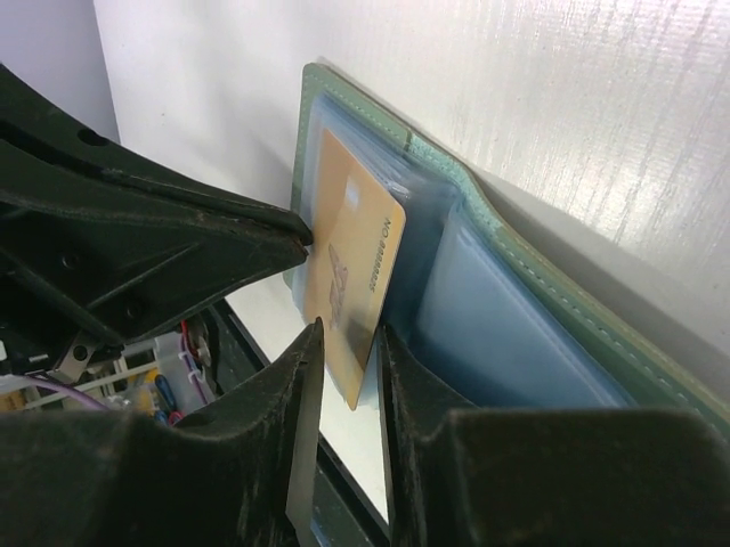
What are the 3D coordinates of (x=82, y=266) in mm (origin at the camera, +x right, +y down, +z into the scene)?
(-103, -4, 160)

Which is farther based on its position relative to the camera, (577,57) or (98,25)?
(98,25)

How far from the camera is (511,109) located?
0.10 metres

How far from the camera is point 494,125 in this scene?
10.6cm

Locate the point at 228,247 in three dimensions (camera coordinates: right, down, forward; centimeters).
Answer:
(-5.0, -1.0, 15.9)

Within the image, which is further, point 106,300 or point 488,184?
point 106,300

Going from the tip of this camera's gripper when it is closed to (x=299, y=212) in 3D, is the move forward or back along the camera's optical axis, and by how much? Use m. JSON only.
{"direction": "forward", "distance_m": 0.031}

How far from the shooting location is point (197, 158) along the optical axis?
1.011ft

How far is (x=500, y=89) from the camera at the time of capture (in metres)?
0.10

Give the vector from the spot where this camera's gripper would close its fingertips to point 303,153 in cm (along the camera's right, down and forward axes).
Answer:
(-1.8, -6.6, 2.0)

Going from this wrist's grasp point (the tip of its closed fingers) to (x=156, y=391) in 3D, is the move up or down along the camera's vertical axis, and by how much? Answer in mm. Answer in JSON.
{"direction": "down", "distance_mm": 186}

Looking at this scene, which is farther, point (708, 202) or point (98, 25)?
point (98, 25)

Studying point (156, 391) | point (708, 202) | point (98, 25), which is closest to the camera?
point (708, 202)

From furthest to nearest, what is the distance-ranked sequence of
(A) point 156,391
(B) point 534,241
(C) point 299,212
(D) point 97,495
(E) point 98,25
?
(A) point 156,391 → (E) point 98,25 → (C) point 299,212 → (B) point 534,241 → (D) point 97,495

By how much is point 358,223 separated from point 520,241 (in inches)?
2.10

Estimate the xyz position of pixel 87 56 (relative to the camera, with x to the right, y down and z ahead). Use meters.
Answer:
(-0.350, -0.274, 0.551)

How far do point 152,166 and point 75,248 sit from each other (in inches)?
1.57

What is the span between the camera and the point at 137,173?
0.499 feet

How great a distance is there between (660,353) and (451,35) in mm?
86

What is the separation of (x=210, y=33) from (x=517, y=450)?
26.5 centimetres

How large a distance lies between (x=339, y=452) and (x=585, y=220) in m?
0.18

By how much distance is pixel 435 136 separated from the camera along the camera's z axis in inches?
4.80

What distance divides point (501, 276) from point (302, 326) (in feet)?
0.46

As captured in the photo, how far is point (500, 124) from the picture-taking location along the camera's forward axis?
10.4 cm

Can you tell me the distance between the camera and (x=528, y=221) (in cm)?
10.4

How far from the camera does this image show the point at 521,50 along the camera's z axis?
0.313 ft

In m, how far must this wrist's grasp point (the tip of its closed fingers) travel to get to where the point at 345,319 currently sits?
0.01
